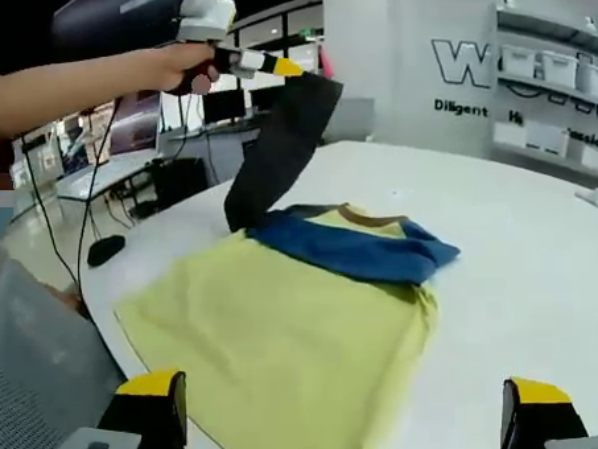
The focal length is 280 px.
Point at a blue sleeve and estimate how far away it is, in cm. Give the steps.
Position in the image: (354, 251)
Edge pixels: (262, 243), (454, 257)
Size in pixels = √((454 − 262)² + (257 − 243)²) = 193 px
Actual size ≈ 28.9 cm
Depth = focal length × actual size ÷ size in pixels = 280 × 28.9 ÷ 193 = 41.9 cm
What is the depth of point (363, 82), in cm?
232.4
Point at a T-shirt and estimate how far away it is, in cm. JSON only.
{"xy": [281, 350], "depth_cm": 25.5}
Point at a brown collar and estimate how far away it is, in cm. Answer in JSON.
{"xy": [359, 218], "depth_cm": 47.2}
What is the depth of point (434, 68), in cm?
213.4
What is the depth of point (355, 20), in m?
2.035
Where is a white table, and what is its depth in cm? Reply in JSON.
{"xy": [559, 277], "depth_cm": 32.2}
